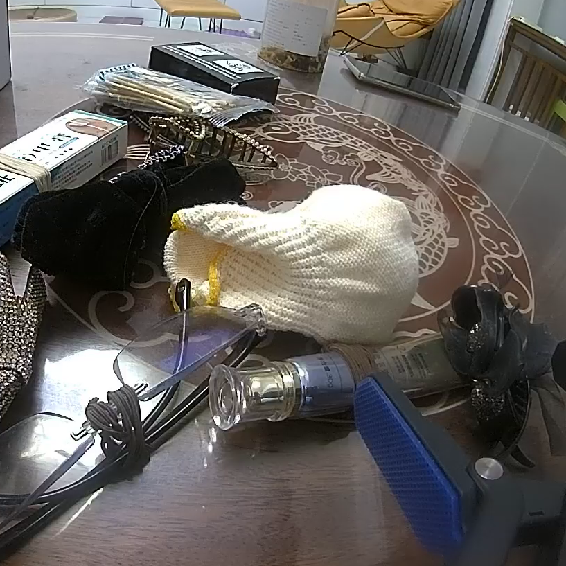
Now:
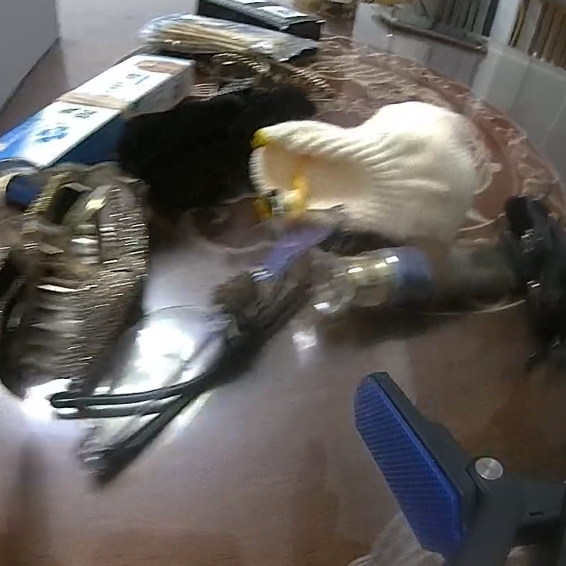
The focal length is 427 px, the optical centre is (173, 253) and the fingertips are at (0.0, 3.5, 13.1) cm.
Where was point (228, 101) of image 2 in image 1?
[146, 178]
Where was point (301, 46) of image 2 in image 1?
[245, 108]
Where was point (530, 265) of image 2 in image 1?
[475, 364]
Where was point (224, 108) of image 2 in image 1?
[140, 186]
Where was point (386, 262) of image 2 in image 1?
[292, 375]
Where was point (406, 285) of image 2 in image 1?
[315, 399]
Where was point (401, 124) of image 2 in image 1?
[333, 213]
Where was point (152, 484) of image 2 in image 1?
out of view
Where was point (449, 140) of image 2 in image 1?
[387, 233]
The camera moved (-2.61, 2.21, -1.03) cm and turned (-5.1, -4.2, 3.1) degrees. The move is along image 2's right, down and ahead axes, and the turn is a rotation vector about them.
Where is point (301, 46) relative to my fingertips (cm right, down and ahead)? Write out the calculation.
Match in image 1: (245, 108)
Lens distortion: too large to triangulate
Estimated depth ≈ 24.3 cm
Right of the camera ≈ 8.2 cm
Down from the camera ≈ -13.4 cm
From the fingertips = (right, down, depth) − fingertips = (8.2, -13.4, 24.3) − (0.0, 3.5, 13.1) = (8.2, -16.9, 11.2) cm
Would closing now pinch that exact spot? no
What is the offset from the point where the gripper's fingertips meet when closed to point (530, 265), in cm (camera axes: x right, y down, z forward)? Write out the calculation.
Match in image 1: (475, 364)
Lens distortion: too large to triangulate
Estimated depth ≈ 14.6 cm
Right of the camera ≈ 16.5 cm
Down from the camera ≈ 0.5 cm
From the fingertips = (right, down, depth) − fingertips = (16.5, 0.5, 14.6) − (0.0, 3.5, 13.1) = (16.5, -3.0, 1.5) cm
Would closing now pinch that exact spot? no
